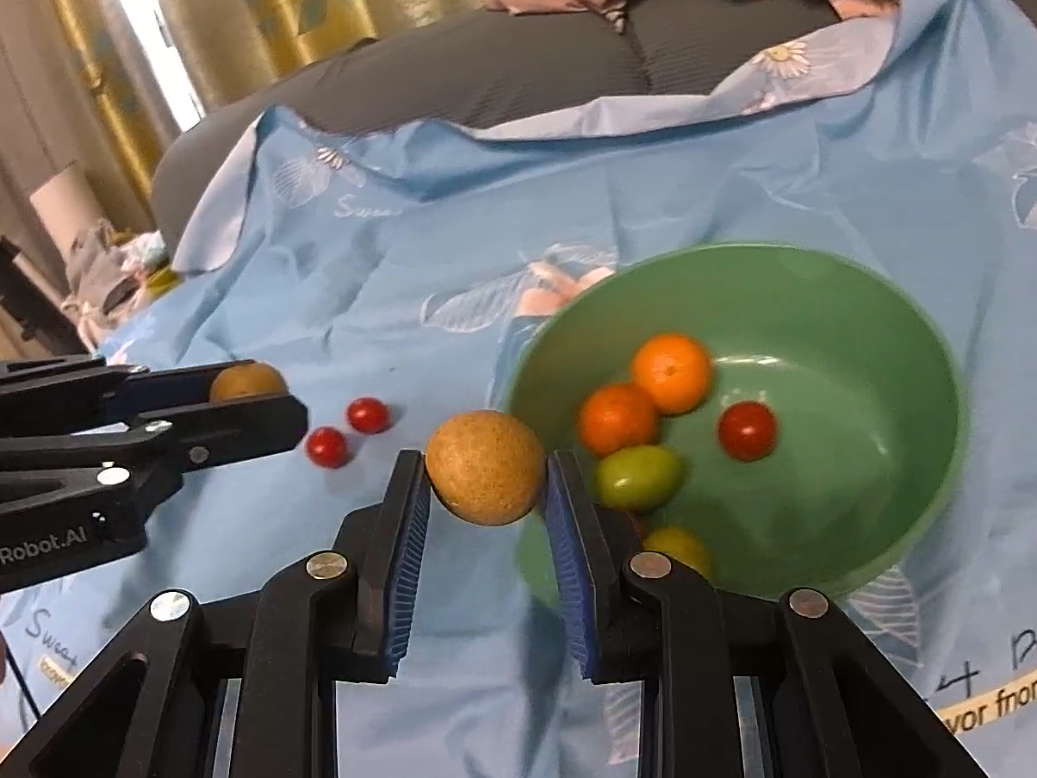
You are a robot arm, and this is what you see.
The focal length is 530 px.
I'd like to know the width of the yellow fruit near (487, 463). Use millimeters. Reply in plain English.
Roughly 25mm.
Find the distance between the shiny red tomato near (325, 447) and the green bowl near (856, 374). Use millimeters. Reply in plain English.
They're about 322mm apart.
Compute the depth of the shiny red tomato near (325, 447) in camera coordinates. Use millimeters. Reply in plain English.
About 331mm.
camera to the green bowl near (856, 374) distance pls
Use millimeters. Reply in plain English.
I'd estimate 231mm.
